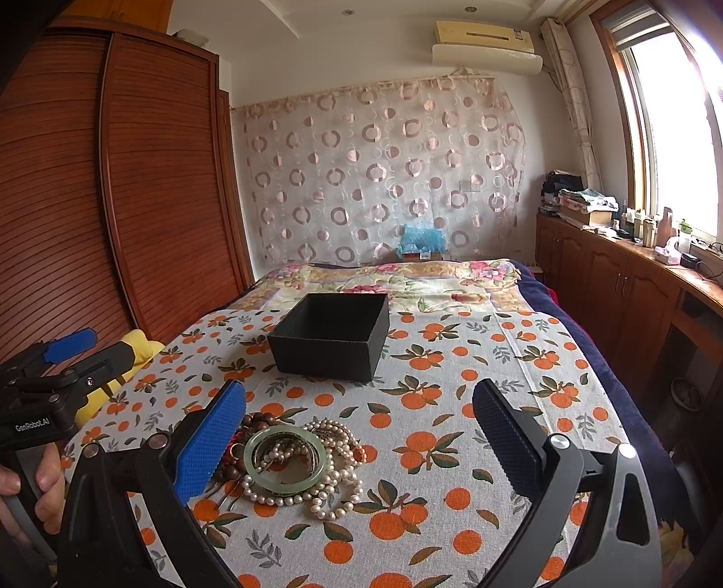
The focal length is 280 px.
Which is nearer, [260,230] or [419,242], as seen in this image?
[419,242]

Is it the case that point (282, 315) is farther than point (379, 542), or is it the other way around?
point (282, 315)

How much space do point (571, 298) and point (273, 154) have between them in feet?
8.131

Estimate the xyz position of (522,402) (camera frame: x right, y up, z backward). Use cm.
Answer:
(17.3, -10.4, -24.7)

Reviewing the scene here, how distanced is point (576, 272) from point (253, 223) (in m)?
2.533

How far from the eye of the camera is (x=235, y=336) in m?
0.447

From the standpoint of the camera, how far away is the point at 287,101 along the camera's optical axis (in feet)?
5.824

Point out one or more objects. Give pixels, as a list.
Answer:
- pale green bangle (285, 455)
- open black box (332, 337)

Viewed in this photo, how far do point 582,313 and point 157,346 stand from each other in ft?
6.750

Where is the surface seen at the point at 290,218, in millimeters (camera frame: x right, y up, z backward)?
(-584, 727, -2208)

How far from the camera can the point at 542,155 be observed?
1624 millimetres

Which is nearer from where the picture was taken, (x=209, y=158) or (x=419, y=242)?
(x=209, y=158)

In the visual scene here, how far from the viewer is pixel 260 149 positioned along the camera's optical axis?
1978 millimetres

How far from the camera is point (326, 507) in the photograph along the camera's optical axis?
0.179m

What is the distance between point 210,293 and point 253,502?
1.215 meters

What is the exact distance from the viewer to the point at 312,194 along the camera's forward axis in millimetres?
2098

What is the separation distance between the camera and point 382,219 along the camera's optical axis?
2.114 metres

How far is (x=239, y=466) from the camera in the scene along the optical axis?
204 millimetres
